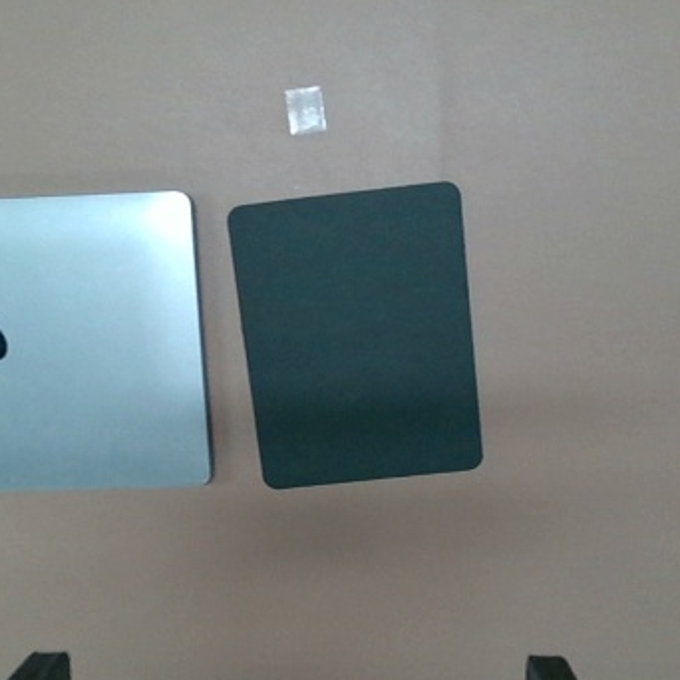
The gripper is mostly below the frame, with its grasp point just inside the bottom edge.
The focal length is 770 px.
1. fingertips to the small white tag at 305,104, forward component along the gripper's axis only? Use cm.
37.8cm ahead.
